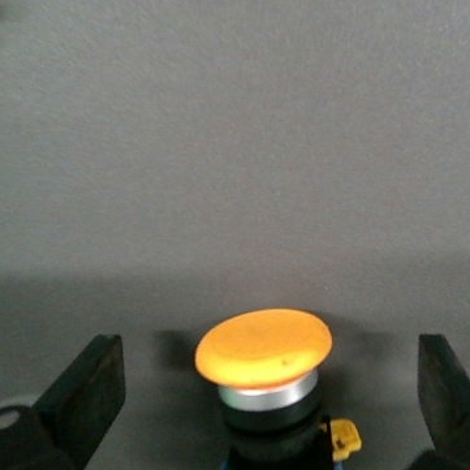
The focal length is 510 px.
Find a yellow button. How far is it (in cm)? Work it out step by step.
Location: (259, 349)
Opposite edges: (197, 348), (330, 348)
Apparent span = 330 − 197 = 133 px
True span ≈ 3.9 cm
Distance from the camera = focal length × true span / apparent span = 510 × 3.9 / 133 = 15.0 cm
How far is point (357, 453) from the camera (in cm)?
17.0
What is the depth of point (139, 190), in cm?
16.4
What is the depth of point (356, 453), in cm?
17.0
